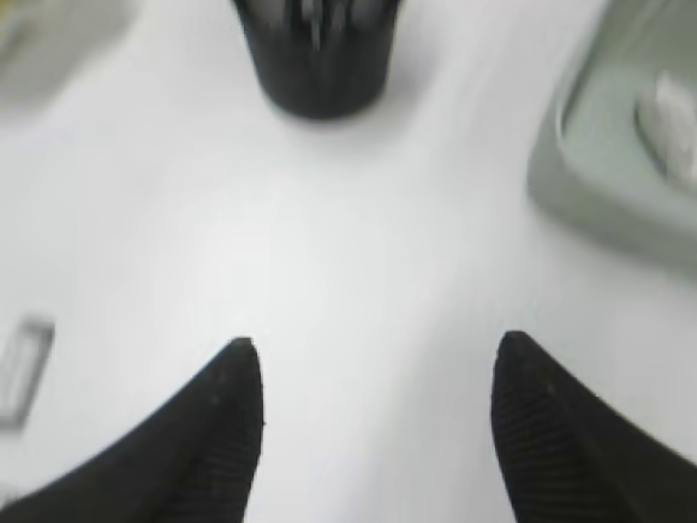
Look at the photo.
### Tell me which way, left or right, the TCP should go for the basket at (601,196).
Right.

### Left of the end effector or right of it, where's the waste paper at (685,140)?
Right.

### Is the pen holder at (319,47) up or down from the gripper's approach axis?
Up.

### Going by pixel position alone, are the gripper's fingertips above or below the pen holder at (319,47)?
Below.

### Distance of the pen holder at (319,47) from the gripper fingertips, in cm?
~19.1 centimeters.

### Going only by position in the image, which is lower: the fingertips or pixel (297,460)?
Pixel (297,460).

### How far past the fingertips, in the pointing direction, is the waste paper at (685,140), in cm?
~21.7 centimeters.

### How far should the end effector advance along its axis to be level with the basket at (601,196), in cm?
~14.4 centimeters.

